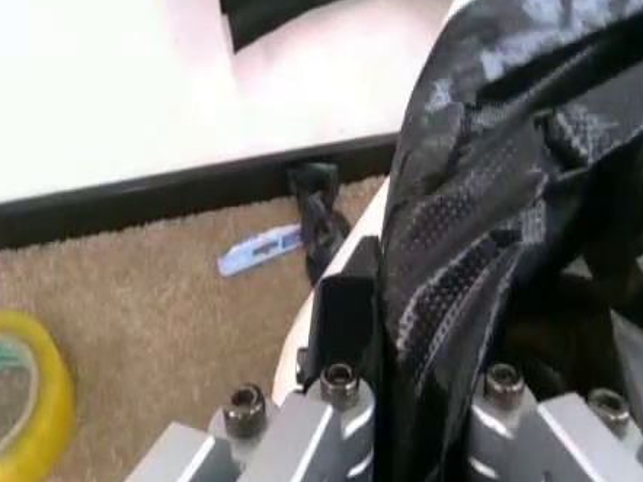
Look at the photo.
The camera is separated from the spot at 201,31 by 417 millimetres.
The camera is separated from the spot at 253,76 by 464 millimetres.
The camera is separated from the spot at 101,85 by 422 millimetres.
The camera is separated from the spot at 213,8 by 407 millimetres.
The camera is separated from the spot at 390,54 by 494 millimetres.
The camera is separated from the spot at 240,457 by 87 millimetres.
